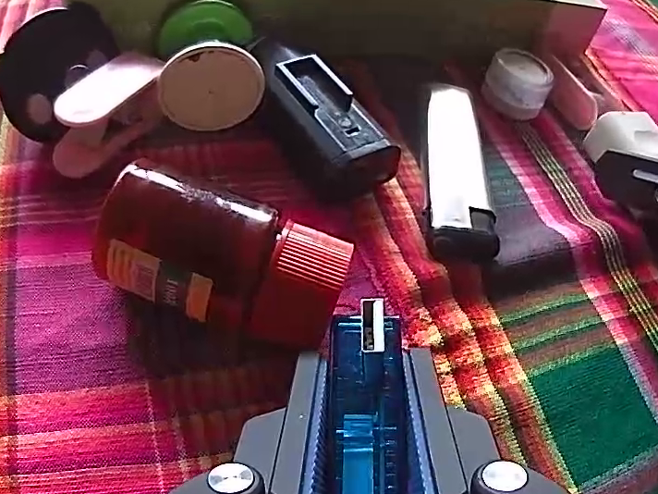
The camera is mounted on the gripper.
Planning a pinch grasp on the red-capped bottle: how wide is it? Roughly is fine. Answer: 3 cm.
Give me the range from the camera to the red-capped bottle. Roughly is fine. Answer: 12 cm.
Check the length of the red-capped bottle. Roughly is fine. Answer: 5 cm.
